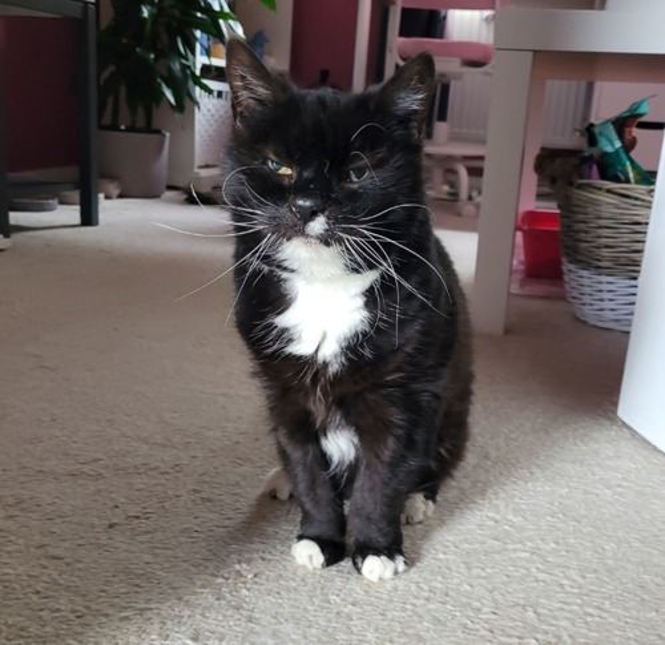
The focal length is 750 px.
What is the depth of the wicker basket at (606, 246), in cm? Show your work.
Edge pixels: (609, 181), (585, 323)
Actual size ≈ 30.6 cm
Size in pixels = √((609 - 585)² + (323 - 181)²) = 144 px
Distance from the camera = focal length · actual size / size in pixels = 750 · 30.6 / 144 = 159.4 cm
